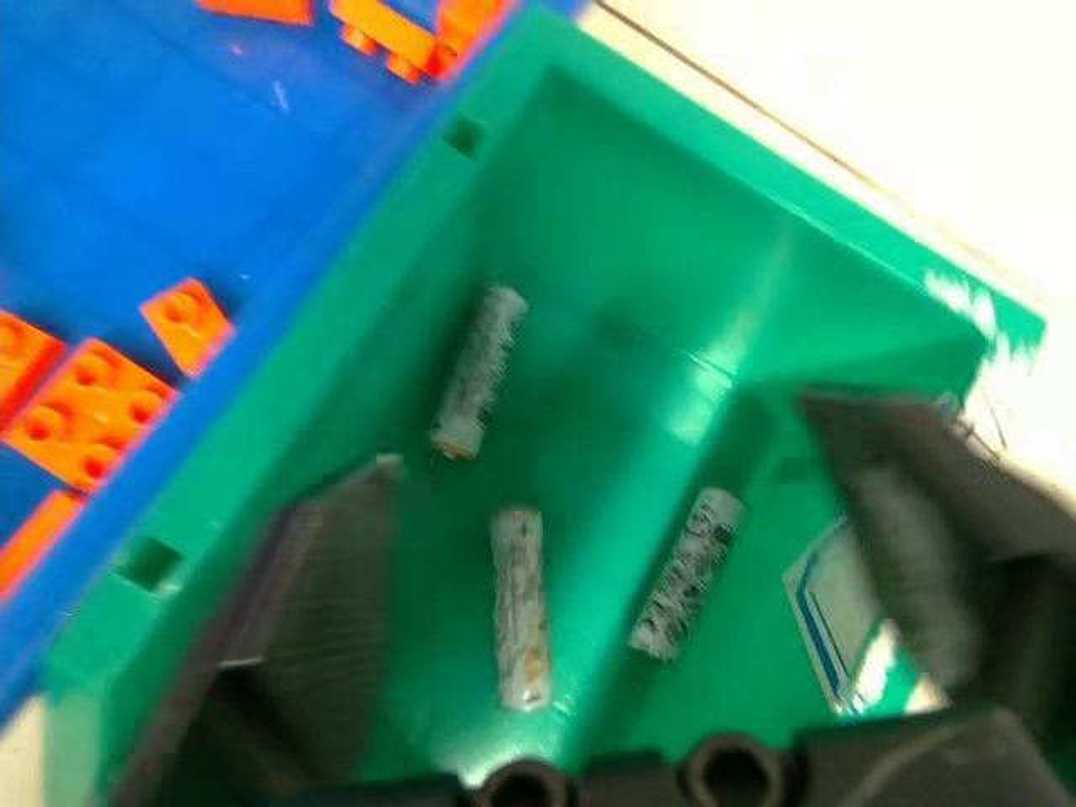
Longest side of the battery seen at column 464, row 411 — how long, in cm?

5.1cm.

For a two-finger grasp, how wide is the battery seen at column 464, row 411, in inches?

Probably around 0.5in.

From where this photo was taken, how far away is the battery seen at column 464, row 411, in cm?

I'd say 18.3cm.

